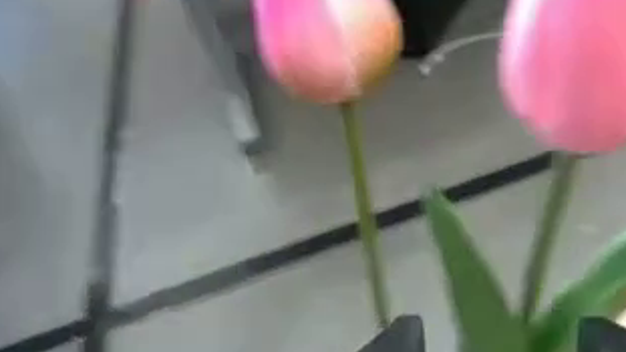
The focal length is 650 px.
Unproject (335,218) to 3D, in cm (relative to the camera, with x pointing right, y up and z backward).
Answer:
(6.7, -11.7, -182.1)

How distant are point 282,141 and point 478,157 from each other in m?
0.656

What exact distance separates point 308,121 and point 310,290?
2.436 feet

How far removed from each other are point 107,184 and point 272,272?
2.619ft

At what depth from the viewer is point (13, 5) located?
12.407 feet

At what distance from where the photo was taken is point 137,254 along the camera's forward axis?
1.957 meters

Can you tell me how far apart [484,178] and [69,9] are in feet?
8.393

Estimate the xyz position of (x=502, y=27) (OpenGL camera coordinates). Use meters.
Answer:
(0.685, 0.542, -2.323)

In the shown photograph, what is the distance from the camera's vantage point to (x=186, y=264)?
1858 mm

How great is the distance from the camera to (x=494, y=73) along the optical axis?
2127 mm

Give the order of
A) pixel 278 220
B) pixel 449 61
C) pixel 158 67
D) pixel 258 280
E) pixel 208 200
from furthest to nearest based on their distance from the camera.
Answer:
pixel 158 67 > pixel 449 61 > pixel 208 200 > pixel 278 220 > pixel 258 280

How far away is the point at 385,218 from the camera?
1.763 metres

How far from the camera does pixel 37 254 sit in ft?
6.878

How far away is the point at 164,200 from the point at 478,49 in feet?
3.802

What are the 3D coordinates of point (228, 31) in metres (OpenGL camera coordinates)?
(-0.328, 0.592, -2.862)

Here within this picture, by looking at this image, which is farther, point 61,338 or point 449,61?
point 449,61

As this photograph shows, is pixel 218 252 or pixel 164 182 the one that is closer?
pixel 218 252

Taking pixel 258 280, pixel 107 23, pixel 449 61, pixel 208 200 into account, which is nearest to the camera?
pixel 258 280

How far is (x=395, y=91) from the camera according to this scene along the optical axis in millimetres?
2207

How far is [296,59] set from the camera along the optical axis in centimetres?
15.4

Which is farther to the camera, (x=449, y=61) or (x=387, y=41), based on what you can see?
(x=449, y=61)

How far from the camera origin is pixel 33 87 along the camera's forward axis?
2.982 meters

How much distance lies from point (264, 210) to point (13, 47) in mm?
1982
